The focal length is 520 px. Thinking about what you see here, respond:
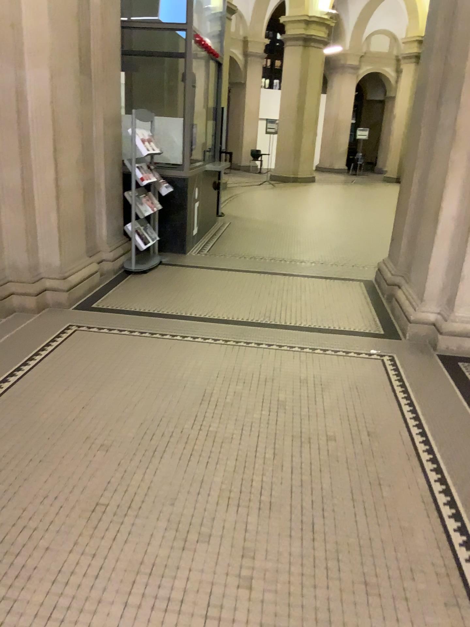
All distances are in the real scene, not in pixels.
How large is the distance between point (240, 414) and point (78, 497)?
1003 millimetres

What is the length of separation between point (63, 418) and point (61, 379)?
457mm

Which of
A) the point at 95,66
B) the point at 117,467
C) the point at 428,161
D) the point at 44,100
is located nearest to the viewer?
the point at 117,467

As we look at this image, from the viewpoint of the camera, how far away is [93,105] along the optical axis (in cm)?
481

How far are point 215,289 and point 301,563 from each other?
129 inches

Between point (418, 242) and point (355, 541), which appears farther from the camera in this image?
point (418, 242)

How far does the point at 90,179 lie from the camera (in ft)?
15.9

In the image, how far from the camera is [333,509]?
2.16m

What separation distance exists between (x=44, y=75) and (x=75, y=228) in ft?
3.98

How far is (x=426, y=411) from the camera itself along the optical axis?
297 centimetres

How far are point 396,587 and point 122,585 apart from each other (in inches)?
37.1

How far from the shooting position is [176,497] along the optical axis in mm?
2176

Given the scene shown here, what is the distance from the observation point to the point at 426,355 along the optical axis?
3811 mm

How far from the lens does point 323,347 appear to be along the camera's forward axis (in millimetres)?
3787

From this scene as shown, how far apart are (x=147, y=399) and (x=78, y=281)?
197cm

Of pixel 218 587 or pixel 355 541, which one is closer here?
pixel 218 587

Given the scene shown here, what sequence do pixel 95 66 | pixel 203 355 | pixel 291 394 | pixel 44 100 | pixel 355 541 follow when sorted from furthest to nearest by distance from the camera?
pixel 95 66 > pixel 44 100 > pixel 203 355 > pixel 291 394 > pixel 355 541

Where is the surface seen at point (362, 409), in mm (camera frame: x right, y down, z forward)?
(739, 590, 2992)

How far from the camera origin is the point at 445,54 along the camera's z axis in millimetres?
3994

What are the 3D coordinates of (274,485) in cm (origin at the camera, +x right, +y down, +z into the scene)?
(18, 79, 229)

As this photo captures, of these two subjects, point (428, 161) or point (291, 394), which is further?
point (428, 161)

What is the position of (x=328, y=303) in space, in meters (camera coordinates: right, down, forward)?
(0.85, -0.03, 4.70)

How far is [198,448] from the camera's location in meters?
2.52
